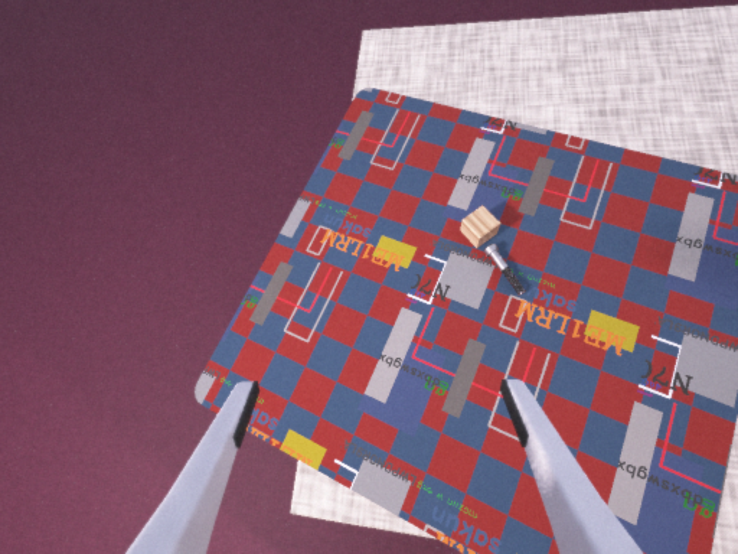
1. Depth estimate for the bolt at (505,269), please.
The bolt at (505,269) sits about 0.343m away.
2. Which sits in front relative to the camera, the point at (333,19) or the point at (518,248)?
Looks like the point at (518,248).
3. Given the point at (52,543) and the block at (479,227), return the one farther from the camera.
The more distant is the point at (52,543).
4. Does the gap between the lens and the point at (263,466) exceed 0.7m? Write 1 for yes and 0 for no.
1
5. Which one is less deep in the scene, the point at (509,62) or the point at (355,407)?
The nearer one is the point at (355,407).
